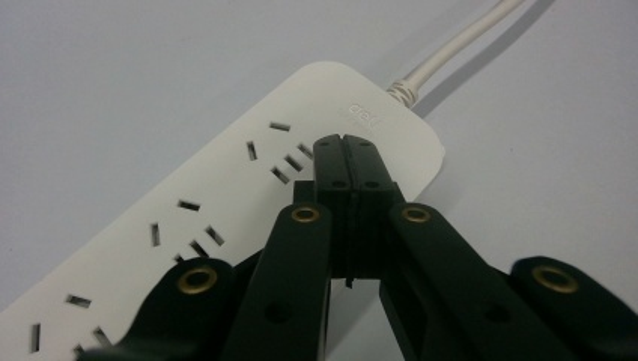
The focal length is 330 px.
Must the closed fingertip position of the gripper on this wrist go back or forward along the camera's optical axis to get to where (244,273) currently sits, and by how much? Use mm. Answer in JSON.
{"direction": "back", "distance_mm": 42}

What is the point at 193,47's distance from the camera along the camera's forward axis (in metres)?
0.18

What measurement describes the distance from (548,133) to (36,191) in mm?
242

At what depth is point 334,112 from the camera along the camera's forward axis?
127 mm

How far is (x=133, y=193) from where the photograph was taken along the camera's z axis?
5.79 inches

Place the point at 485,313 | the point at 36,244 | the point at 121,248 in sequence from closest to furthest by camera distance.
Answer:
the point at 485,313
the point at 121,248
the point at 36,244

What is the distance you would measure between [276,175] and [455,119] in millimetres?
98

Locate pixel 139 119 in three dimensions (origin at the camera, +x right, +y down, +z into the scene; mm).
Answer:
(-90, -31, 162)

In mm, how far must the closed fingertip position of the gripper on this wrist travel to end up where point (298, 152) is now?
23

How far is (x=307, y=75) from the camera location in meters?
0.13

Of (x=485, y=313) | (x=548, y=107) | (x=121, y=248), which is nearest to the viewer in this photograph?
(x=485, y=313)

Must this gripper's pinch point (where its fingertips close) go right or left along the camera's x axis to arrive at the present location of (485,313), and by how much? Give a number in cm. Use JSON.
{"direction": "right", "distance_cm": 1.7}

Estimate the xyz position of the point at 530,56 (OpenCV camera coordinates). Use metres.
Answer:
(0.116, -0.068, 0.177)

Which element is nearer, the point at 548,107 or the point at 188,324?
the point at 188,324

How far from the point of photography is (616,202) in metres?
0.14

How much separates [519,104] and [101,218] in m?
0.21

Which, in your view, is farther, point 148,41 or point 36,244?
point 148,41

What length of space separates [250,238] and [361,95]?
69 millimetres

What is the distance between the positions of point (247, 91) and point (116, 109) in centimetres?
6.7

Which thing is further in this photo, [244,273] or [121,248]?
[121,248]

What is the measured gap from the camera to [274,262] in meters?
0.06

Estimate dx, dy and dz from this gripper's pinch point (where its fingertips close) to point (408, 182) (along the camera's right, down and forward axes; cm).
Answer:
(2.2, -0.1, 0.4)

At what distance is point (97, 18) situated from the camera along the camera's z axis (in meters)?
0.19

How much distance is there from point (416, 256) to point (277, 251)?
0.03m

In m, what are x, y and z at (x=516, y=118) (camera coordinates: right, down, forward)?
(0.099, -0.031, 0.162)

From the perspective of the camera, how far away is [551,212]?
0.14m

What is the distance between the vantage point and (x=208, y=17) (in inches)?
7.50
